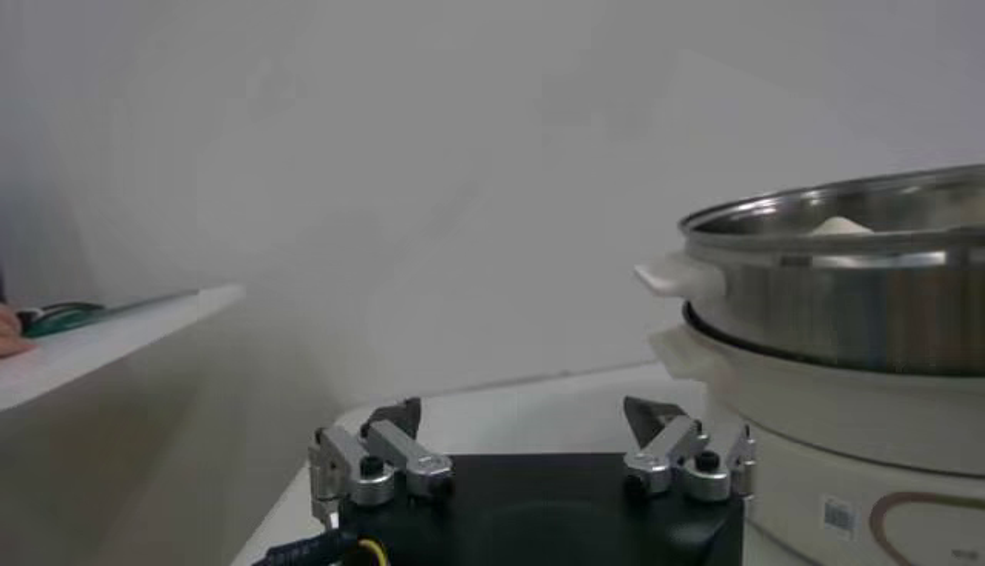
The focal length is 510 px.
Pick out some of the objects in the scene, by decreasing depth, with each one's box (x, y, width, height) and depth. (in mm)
1. white food piece: [810, 215, 63, 20], 406 mm
2. white electric cooker: [637, 165, 348, 401], 263 mm
3. stainless steel steamer pot: [637, 165, 348, 212], 244 mm

